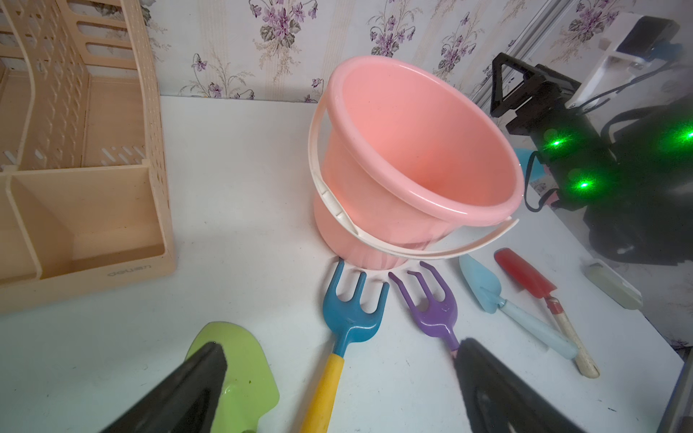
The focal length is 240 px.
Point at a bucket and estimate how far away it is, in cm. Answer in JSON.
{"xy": [410, 181], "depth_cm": 17.9}
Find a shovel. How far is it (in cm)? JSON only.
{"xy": [482, 280], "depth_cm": 39.1}
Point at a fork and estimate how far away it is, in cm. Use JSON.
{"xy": [436, 320], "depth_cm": 31.6}
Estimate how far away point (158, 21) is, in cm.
34.5
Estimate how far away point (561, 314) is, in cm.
38.3
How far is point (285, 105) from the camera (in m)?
0.474
